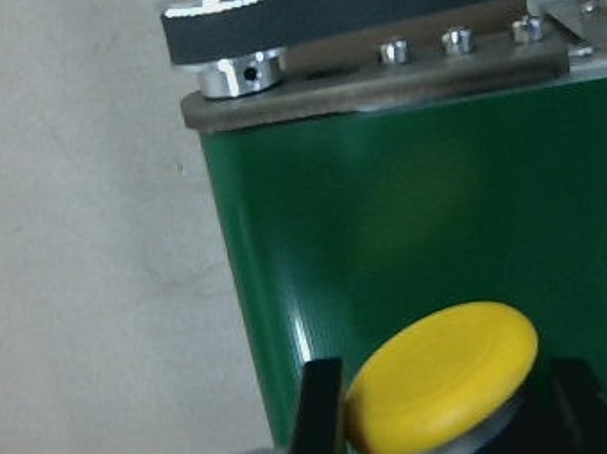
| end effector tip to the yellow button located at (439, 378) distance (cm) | 2.5 |
